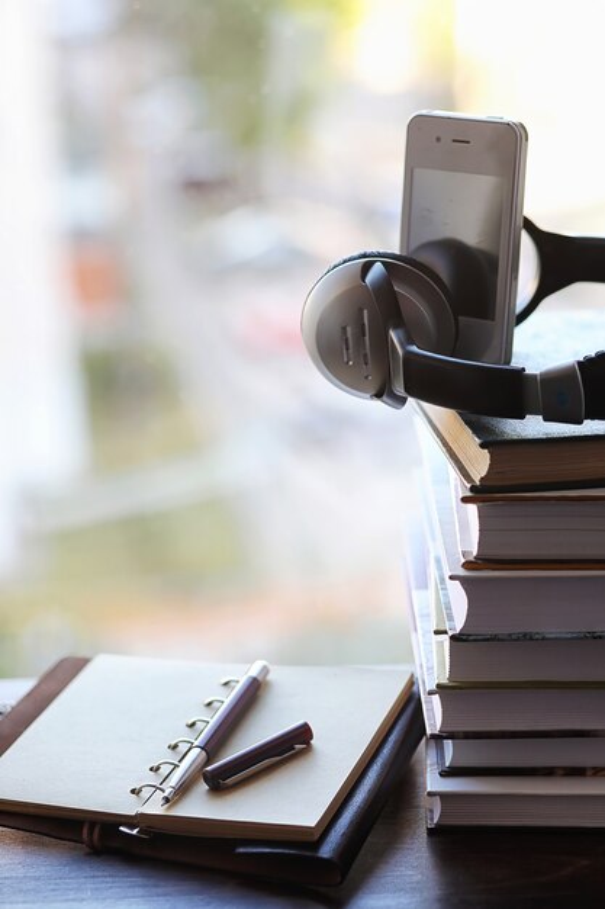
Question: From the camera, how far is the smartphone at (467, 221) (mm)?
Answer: 855 mm

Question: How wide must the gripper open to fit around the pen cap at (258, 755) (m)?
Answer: 0.010 m

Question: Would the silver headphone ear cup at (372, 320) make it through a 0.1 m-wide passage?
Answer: Yes

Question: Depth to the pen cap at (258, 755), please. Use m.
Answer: 0.816 m

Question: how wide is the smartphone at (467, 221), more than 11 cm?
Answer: No

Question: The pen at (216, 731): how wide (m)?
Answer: 0.010 m

